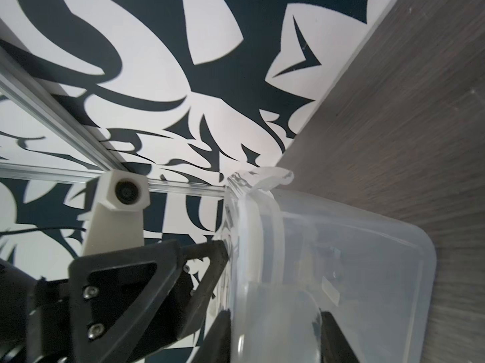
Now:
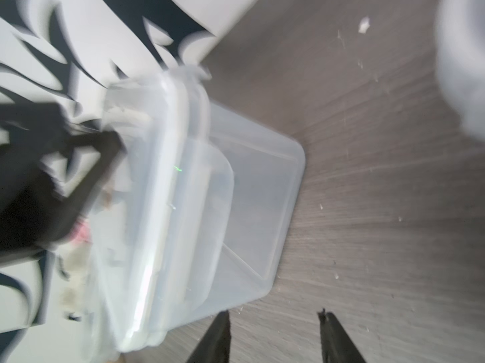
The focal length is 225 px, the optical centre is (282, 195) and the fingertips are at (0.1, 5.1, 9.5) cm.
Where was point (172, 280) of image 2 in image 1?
out of view
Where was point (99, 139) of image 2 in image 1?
[210, 249]
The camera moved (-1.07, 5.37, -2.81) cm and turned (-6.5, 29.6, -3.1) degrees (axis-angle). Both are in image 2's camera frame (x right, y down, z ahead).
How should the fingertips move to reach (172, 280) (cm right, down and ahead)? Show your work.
Match in image 1: out of view, so can't triangulate
Depth ≈ 12.6 cm
Right of the camera ≈ -6.2 cm
Down from the camera ≈ 4.5 cm
Offset = (right, down, depth) - fingertips = (-6.2, 4.5, 12.6) - (0.1, 5.1, 9.5) = (-6.3, -0.6, 3.1) cm
Between the fingers? no
